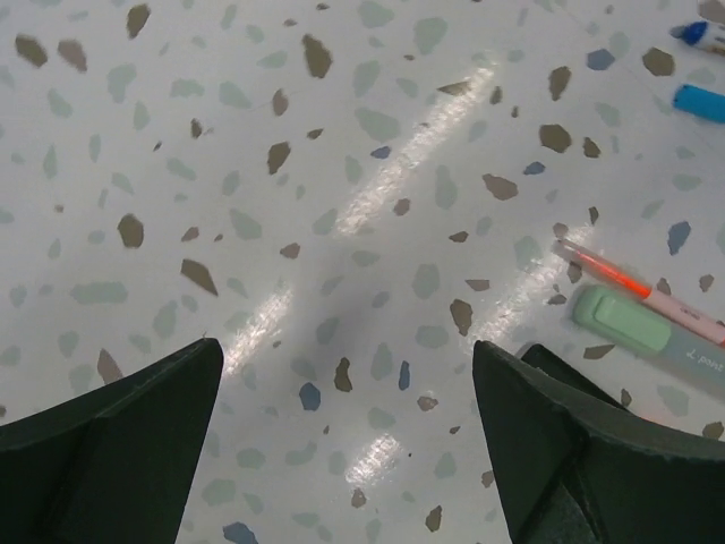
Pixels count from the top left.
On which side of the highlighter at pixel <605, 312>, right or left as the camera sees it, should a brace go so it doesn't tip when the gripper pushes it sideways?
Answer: right
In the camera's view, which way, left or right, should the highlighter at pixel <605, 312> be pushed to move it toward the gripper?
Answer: left
